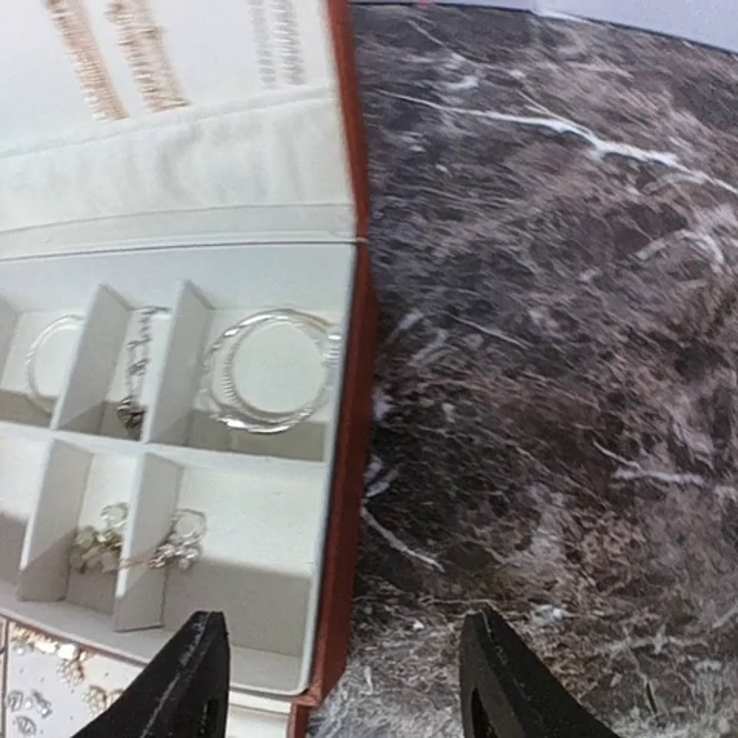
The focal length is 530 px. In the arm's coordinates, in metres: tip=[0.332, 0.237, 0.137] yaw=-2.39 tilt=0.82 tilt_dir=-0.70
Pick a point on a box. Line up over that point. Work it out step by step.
Box: at (200, 199)
Spot straight below the gripper: (386, 597)
Gap right in the image ~ -0.071 m
Gap up in the image ~ 0.163 m
Image right, in the arm's axes = (cos(yaw), sin(yaw)) = (cos(-2.39), sin(-2.39)) = (-0.731, -0.683)
Image up, in the arm's axes = (-sin(yaw), cos(yaw)) = (0.683, -0.731)
Move = gap right * image right + gap up * image up = -0.071 * (-0.731, -0.683) + 0.163 * (0.683, -0.731) = (0.163, -0.071) m
Target = tip + move = (0.332, 0.237) + (0.163, -0.071) = (0.495, 0.166) m
Length of the move = sqrt(0.163**2 + (-0.071)**2) = 0.178 m
Lined up to begin with (within 0.02 m)? 0.178 >= 0.02, so no
